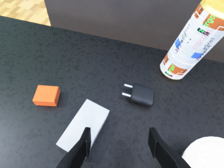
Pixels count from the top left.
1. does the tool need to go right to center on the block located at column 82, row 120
No.
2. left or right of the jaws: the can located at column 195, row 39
I'm going with right.
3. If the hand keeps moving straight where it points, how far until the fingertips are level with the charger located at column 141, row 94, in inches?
Estimated 3.0in.
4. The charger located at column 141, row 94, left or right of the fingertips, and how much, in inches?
About 1.6in to the right, I think.
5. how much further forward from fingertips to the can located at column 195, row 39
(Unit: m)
The can located at column 195, row 39 is 0.076m ahead.
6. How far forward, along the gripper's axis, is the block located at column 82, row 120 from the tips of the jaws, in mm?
Estimated 26mm.
